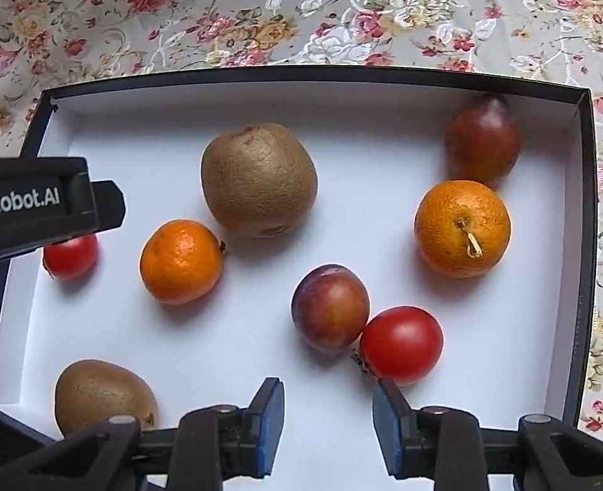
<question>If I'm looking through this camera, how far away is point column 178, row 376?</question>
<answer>9 inches.</answer>
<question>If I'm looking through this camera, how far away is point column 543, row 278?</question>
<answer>8 inches.</answer>
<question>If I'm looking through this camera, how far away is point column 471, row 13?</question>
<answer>9 inches.</answer>
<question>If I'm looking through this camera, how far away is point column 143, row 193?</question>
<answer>10 inches.</answer>
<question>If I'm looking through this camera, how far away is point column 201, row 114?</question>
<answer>10 inches.</answer>
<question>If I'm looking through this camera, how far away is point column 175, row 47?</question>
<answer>12 inches.</answer>
